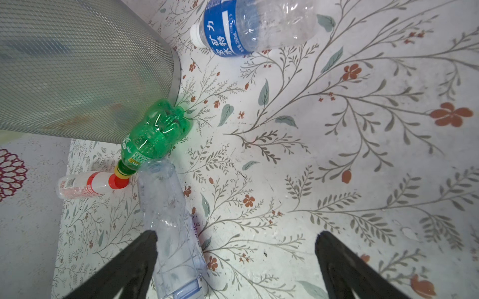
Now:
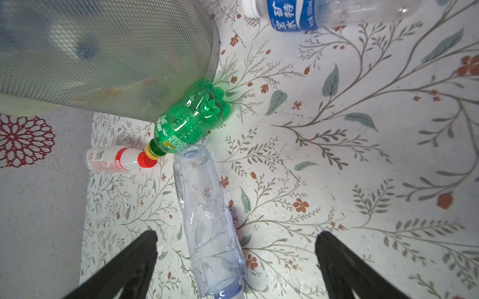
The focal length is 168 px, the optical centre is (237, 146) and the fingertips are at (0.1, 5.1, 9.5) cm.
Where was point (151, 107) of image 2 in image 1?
[118, 128]
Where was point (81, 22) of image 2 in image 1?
[44, 59]
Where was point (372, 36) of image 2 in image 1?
[288, 56]
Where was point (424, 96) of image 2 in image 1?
[325, 97]
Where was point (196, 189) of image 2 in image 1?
[163, 203]
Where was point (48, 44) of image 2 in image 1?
[13, 79]
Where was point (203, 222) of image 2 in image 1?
[170, 233]
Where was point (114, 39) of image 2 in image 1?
[78, 71]
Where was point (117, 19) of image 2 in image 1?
[81, 55]
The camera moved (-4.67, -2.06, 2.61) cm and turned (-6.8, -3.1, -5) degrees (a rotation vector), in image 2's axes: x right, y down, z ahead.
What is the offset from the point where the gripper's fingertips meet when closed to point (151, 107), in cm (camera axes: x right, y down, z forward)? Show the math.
Match in image 1: (118, 128)
Lens distortion: small
Without the rotation = (118, 128) rotated by (6.8, 3.1, 5) degrees = (131, 99)
Shift in x = 131 − 151 = -20 px
Pixels from centre = 131 − 237 = -106 px
Depth = (focal length × move right − pixels from centre × move ahead) / shift = (168 × (-4.67) − (-106) × 2.61) / (-20) = (-784.56 − (-276.66)) / (-20) = -507.9 / (-20) = 25.4 cm
Right of the camera ≈ -13.0 cm
Down from the camera ≈ -5.6 cm
From the fingertips = (right, down, depth) − fingertips = (-13.0, -5.6, 25.4) − (0.1, 5.1, 9.5) = (-13.1, -10.7, 15.9) cm
Would closing now pinch that exact spot? no
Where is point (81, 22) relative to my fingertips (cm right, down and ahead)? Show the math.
Match in image 1: (44, 59)
Lens distortion: small
Without the rotation = (44, 59) rotated by (6.8, 3.1, 5) degrees = (60, 21)
Shift in x = 60 − 81 = -21 px
Pixels from centre = 60 − 237 = -177 px
Depth = (focal length × move right − pixels from centre × move ahead) / shift = (168 × (-4.67) − (-177) × 2.61) / (-21) = (-784.56 − (-461.97)) / (-21) = -322.59 / (-21) = 15.4 cm
Right of the camera ≈ -14.4 cm
Down from the camera ≈ -10.7 cm
From the fingertips = (right, down, depth) − fingertips = (-14.4, -10.7, 15.4) − (0.1, 5.1, 9.5) = (-14.5, -15.8, 5.9) cm
Would closing now pinch that exact spot? no
